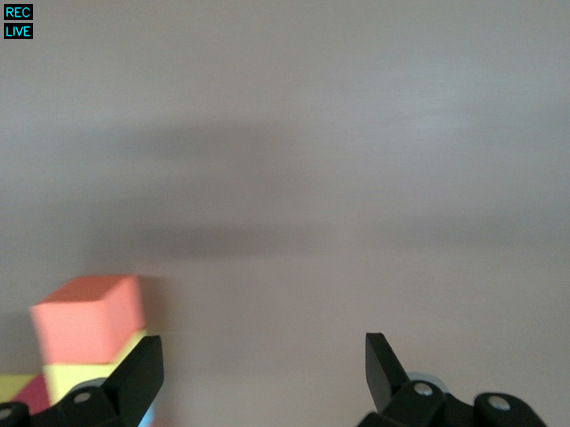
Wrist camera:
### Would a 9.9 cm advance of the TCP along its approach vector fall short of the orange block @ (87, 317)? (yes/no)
Yes

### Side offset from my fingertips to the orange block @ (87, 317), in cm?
Close to 16.5 cm left.

